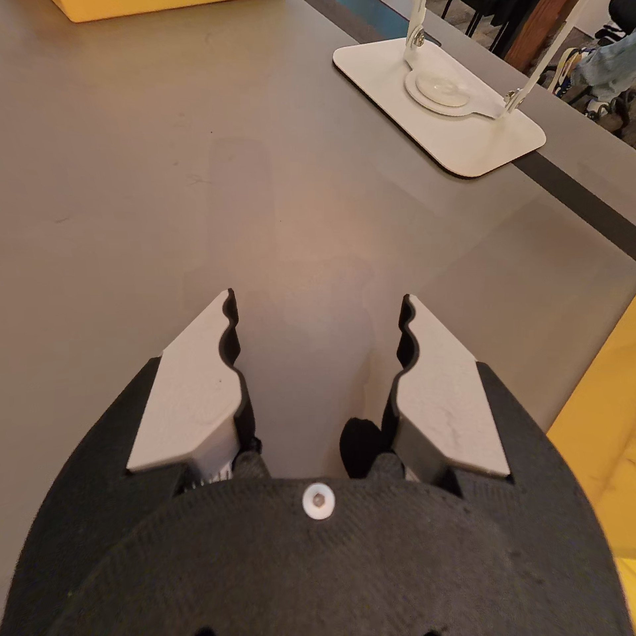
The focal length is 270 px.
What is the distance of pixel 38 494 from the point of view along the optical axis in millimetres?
121

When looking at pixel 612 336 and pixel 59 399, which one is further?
pixel 612 336

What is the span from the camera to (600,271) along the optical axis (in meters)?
0.234

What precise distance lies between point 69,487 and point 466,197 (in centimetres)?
30.6

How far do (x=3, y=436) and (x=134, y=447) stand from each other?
0.424 feet

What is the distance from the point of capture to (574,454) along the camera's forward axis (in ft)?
0.436

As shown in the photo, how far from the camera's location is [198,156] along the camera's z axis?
0.717 ft

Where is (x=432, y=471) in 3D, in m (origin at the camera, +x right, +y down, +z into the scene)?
(0.027, 0.037, 0.064)

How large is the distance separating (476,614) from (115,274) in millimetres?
211

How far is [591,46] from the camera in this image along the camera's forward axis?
2290 millimetres

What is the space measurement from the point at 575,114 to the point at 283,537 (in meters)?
0.539

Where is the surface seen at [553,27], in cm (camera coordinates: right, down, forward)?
(149.4, -184.0, 169.3)

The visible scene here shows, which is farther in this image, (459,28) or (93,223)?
(459,28)

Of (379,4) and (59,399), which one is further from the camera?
(379,4)

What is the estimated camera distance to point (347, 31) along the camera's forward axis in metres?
0.341

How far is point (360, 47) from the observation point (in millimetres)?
319

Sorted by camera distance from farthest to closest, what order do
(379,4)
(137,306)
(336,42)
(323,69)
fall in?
(379,4)
(336,42)
(323,69)
(137,306)

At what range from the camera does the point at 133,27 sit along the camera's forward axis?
0.901ft

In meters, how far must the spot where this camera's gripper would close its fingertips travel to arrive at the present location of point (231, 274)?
0.067

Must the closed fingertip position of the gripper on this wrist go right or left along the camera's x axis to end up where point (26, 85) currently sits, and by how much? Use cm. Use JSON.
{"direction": "left", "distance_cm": 24.1}

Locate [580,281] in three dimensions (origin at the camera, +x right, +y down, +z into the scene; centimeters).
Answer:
(22.1, -3.1, 22.5)

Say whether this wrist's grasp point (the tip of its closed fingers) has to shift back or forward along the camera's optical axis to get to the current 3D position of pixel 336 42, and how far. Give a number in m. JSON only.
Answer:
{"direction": "forward", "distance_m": 0.172}

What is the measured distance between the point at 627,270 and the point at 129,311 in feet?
1.313

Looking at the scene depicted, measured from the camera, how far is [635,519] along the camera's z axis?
0.293 feet

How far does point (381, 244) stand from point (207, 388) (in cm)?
17.5

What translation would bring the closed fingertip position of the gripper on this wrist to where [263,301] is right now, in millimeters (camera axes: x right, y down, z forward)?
(-36, 4, 24)

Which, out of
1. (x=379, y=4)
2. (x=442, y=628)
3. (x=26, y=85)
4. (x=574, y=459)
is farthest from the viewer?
(x=379, y=4)
